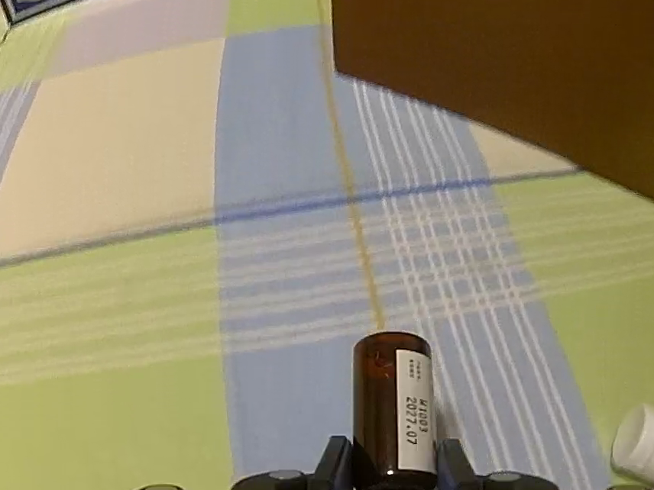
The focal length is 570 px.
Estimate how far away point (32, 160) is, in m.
0.295
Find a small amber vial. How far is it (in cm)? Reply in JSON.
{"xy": [393, 367], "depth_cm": 15.3}
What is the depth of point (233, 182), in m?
0.288
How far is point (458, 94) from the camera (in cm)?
30.7
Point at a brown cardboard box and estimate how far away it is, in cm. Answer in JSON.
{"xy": [567, 5], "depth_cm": 23.0}
